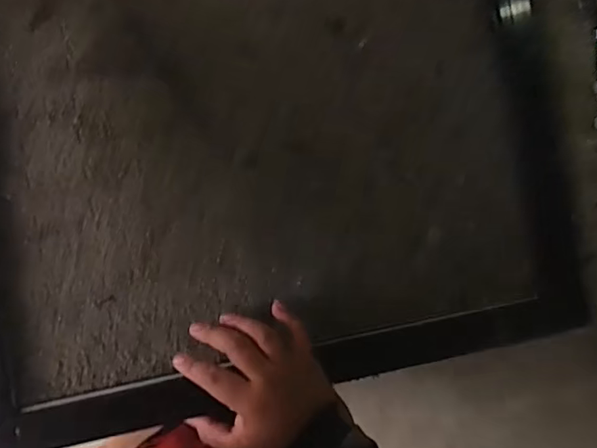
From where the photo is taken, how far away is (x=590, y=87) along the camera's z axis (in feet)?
1.707

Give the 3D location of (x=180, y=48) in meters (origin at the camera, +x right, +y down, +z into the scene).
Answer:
(-0.114, -0.170, 0.486)

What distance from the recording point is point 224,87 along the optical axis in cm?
49.2

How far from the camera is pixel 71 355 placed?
480mm

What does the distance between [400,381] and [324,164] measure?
37.83 inches

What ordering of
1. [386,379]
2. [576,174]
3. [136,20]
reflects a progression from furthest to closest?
[386,379], [576,174], [136,20]

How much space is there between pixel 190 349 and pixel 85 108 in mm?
250

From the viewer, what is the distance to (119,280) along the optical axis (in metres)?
0.485

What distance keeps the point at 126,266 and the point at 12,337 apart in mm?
114

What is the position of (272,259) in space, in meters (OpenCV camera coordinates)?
(-0.025, 0.035, 0.510)

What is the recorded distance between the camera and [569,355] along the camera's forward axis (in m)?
1.188

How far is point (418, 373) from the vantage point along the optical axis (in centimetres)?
130.5

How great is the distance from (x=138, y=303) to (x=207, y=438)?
0.459 feet

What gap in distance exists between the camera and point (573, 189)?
0.533 metres

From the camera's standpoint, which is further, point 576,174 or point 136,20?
point 576,174

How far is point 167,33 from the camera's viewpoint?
1.590 feet

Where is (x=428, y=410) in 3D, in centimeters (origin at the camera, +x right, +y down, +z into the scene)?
(33.4, 47.8, 131.9)

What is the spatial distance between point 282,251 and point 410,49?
0.810 ft

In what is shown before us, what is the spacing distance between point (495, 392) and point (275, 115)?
109.6 cm

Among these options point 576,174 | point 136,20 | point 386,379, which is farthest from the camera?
point 386,379

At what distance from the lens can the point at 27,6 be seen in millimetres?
468
